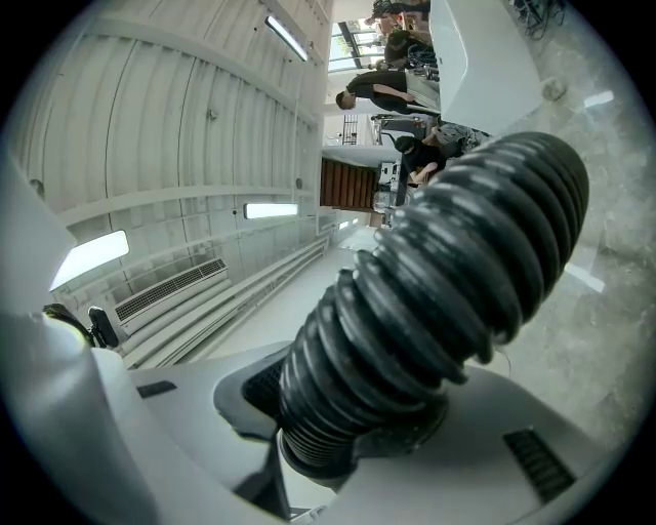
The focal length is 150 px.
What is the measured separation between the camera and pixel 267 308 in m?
2.236

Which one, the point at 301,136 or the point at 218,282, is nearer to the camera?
the point at 218,282

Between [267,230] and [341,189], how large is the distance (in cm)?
268.9

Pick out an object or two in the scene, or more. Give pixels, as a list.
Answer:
- ribbed hose (432, 307)

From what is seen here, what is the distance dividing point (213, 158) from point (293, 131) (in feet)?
5.153

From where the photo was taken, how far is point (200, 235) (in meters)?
1.433

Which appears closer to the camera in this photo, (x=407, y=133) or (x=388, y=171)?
(x=407, y=133)

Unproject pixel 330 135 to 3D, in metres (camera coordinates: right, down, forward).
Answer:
(-0.016, -7.199, 7.193)

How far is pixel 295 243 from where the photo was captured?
350.8 centimetres

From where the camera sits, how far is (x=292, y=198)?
2.633m

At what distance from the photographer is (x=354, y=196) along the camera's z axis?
451.0cm

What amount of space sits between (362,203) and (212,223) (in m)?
4.302

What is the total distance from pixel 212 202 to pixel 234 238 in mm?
572

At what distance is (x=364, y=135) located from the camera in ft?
22.431

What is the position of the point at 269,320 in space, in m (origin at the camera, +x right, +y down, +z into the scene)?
(-0.854, 0.771, 1.997)

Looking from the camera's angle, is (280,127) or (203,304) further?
(280,127)

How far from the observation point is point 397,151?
2710mm

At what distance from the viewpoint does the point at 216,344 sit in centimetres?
144.0
